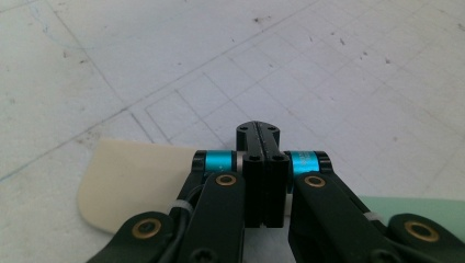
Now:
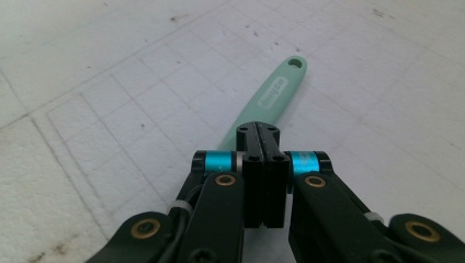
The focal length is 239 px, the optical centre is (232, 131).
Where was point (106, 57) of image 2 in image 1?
[196, 54]
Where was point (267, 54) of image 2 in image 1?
[358, 63]
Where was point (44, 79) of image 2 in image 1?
[136, 73]
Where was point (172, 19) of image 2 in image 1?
[255, 20]
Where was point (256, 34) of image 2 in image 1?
[343, 42]
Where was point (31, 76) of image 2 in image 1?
[122, 68]
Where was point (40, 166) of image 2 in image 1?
[148, 163]
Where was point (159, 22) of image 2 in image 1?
[243, 22]
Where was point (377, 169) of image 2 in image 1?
out of view
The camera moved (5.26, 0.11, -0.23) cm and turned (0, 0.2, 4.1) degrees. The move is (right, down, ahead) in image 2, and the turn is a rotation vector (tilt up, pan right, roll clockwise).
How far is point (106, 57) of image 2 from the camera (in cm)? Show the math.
Same point in image 1: (196, 54)
Lens distortion: small
Without the rotation = (196, 54) rotated by (0, -0.2, -4.1) degrees = (190, 57)
Disparity in x = 190 - 106 = 84 px
Pixels from centre = 190 - 232 = -42 px
Depth = (focal length · move right - pixels from centre · move ahead) / disparity = (239 · 5.26 - (-42) · (-0.23)) / 84 = (1257.14 - 9.66) / 84 = 1247.48 / 84 = 14.9 cm
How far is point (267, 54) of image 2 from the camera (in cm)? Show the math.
Same point in image 1: (358, 63)
Lens distortion: small
Without the rotation = (358, 63) rotated by (0, -0.2, -4.1) degrees = (352, 54)
Disparity in x = 352 - 267 = 85 px
Pixels from centre = 352 - 232 = 120 px
Depth = (focal length · move right - pixels from centre · move ahead) / disparity = (239 · 5.26 - 120 · (-0.23)) / 85 = (1257.14 - (-27.6)) / 85 = 1284.74 / 85 = 15.1 cm
